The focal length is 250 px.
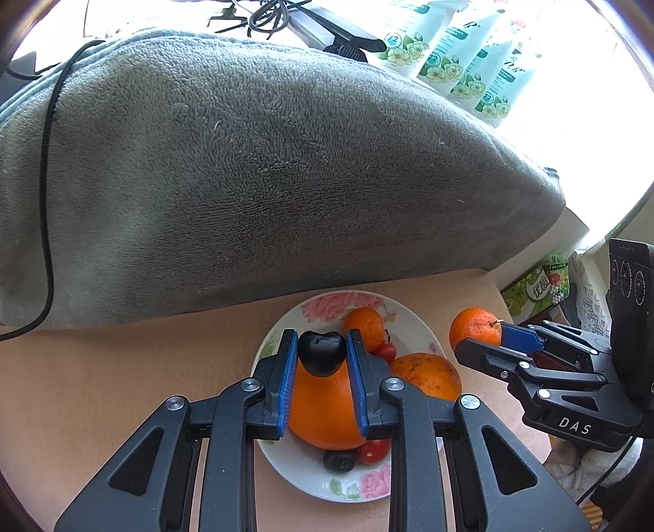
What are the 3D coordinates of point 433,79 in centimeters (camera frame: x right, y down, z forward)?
(14.5, -25.1, 23.3)

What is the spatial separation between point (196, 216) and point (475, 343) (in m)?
0.16

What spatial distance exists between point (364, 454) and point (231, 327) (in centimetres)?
14.5

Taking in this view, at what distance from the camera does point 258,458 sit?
0.15 metres

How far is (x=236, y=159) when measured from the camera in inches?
3.11

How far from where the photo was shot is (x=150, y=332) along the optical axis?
16.7cm

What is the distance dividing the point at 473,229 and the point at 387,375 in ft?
0.60

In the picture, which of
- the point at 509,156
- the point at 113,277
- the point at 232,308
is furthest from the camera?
the point at 232,308

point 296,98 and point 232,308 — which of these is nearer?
point 296,98

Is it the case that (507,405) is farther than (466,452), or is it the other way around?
(507,405)

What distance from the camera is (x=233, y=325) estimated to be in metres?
0.19

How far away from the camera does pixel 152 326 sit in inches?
6.68

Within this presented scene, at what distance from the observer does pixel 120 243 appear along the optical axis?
3.52 inches

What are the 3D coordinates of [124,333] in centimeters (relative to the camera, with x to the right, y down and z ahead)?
(-16.6, 5.2, 15.8)

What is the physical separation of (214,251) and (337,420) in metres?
0.12

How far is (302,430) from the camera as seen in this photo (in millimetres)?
135

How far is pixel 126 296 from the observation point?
0.11 meters

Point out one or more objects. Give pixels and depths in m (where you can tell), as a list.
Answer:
- small mandarin (364, 321): 0.190 m
- black cable (43, 184)
- dark cherry (338, 460): 0.141 m
- bulky grey towel-covered mound (266, 164): 0.086 m
- flowered plate (286, 458): 0.137 m
